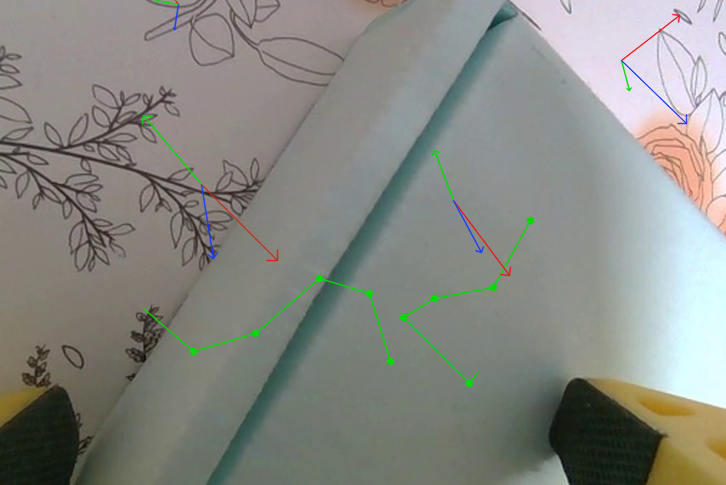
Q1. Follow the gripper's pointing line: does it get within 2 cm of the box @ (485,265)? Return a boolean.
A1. false

